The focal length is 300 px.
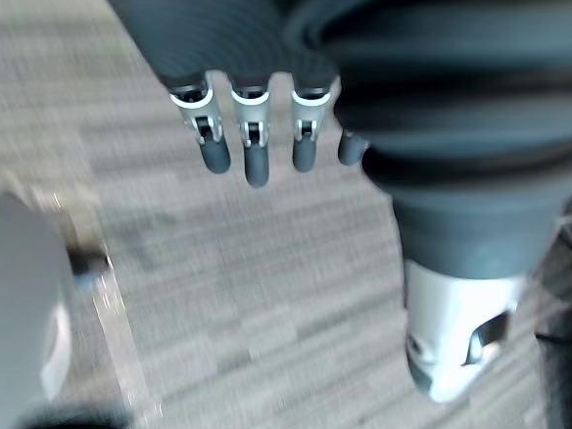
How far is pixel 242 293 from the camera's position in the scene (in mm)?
588

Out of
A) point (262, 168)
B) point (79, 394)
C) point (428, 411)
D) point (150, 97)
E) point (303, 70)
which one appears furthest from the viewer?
point (428, 411)

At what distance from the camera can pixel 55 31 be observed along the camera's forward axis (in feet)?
1.69

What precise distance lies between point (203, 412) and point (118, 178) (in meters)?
0.45

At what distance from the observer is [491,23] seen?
0.04m

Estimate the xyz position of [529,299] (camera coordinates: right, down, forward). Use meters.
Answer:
(0.821, 0.287, 0.988)

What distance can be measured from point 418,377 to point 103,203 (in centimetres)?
54.3

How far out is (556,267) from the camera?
1.08 metres

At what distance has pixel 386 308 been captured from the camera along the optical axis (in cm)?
73.1

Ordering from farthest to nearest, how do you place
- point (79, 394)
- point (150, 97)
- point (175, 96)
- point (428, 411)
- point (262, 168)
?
1. point (428, 411)
2. point (150, 97)
3. point (79, 394)
4. point (262, 168)
5. point (175, 96)

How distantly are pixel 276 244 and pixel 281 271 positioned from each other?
60mm

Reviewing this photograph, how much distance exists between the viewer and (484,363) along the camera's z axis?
0.10 m

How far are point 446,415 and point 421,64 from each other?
3.394 ft

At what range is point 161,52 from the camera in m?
0.08

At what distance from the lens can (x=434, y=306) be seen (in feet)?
0.31

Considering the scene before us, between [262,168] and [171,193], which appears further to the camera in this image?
[171,193]

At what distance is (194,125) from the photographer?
0.473 feet

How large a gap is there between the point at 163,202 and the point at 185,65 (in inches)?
19.88

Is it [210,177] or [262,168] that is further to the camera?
[210,177]

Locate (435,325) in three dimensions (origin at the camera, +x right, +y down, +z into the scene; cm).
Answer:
(5.0, 3.8, 9.8)

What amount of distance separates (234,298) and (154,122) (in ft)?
1.20

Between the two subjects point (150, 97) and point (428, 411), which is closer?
point (150, 97)

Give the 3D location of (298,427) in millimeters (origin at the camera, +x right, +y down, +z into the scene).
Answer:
(26, 453, 609)
